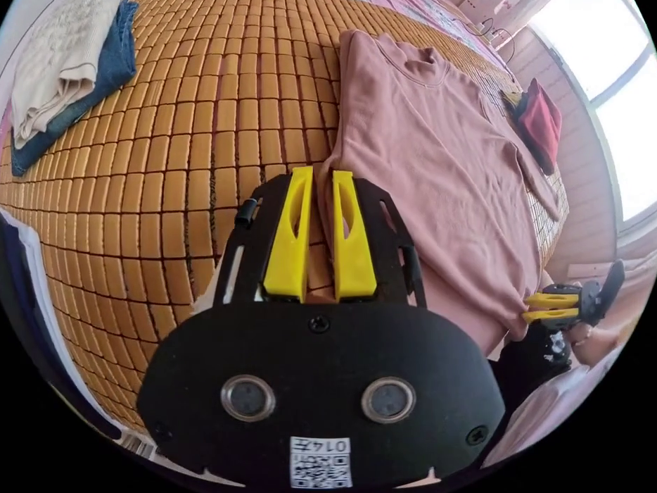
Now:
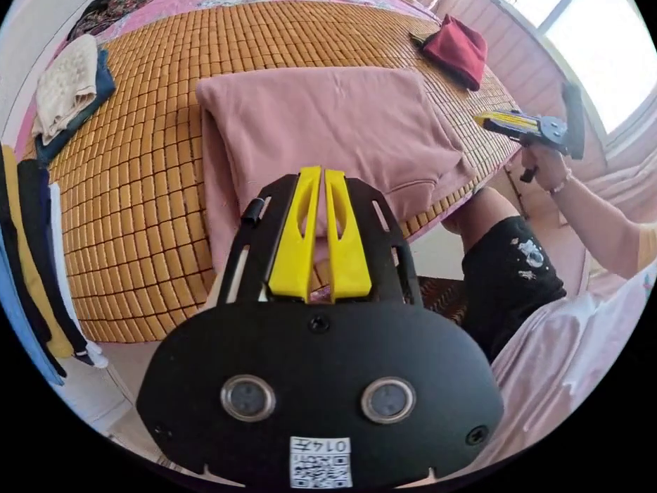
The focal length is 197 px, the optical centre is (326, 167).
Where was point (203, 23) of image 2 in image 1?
[290, 4]
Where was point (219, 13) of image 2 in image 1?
out of view
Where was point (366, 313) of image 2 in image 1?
on the gripper
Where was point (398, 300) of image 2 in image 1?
on the gripper
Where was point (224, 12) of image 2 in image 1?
out of view
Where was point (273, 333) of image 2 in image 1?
on the gripper
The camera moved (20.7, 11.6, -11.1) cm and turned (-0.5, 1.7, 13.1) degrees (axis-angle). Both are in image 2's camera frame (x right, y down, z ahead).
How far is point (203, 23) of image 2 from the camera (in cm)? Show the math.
Match in image 1: (290, 4)
Lens distortion: too large to triangulate
Depth by eye ≈ 42.4 cm
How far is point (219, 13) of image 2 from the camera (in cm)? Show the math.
Match in image 1: out of view, so can't triangulate
Depth by eye ≈ 46.5 cm
